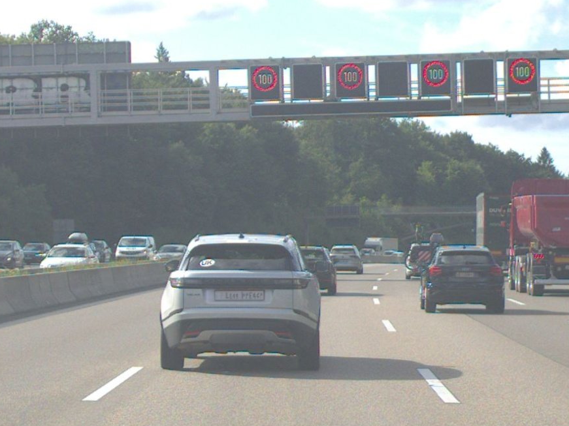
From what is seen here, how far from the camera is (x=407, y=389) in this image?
23.4m

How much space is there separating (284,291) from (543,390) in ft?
10.5

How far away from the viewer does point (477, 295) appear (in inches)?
1909

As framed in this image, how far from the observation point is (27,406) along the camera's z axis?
20746 millimetres

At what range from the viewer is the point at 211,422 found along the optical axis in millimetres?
19216

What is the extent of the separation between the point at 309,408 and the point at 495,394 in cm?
283

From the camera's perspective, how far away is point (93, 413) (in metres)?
19.8

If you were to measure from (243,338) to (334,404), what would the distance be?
143 inches

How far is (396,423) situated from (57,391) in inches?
199

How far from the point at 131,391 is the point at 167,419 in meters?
3.78

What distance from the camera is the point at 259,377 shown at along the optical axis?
83.2 feet

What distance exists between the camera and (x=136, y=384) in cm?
2407

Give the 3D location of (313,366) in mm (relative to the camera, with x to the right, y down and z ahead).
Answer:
(355, 1879, 27456)

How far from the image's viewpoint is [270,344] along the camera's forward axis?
81.4ft

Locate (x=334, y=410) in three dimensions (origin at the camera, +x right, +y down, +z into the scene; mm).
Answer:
(459, 1792, 20347)

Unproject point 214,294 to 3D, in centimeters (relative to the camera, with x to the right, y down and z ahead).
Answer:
(-77, 90, 2478)

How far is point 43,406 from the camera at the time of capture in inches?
818
